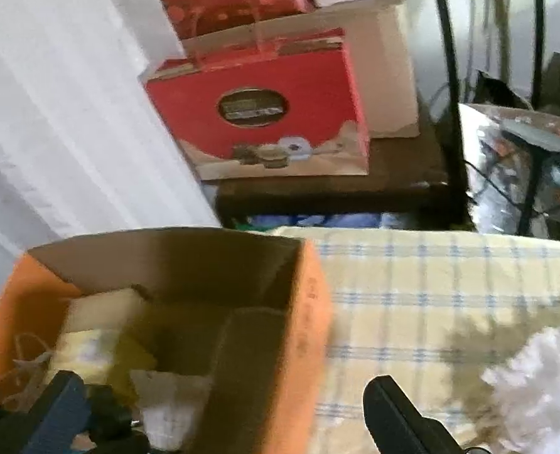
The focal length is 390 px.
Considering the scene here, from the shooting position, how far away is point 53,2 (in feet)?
1.112

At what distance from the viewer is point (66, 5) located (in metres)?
0.355

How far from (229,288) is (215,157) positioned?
418mm

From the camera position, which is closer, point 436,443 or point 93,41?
point 436,443

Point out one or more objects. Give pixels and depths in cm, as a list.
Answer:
- yellow checked tablecloth (422, 291): 29.6 cm
- knob (107, 410): 18.0 cm
- shuttlecock (165, 417): 23.9 cm

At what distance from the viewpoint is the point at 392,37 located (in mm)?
534

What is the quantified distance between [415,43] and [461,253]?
710 mm

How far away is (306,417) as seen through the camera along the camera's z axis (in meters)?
0.232

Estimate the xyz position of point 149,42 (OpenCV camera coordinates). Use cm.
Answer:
(-21.2, -32.6, 59.0)

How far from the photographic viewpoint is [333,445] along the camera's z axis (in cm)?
23.5

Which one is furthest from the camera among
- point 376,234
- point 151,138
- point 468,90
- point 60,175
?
point 468,90

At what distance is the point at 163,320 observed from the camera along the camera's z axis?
33.7cm

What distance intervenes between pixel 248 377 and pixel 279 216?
1.539 ft

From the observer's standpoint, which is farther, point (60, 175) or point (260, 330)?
point (60, 175)

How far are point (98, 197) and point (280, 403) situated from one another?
0.379 metres

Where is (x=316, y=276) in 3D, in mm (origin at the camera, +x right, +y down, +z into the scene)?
(23, 31, 243)

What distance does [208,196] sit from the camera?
735 mm

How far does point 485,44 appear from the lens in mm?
810
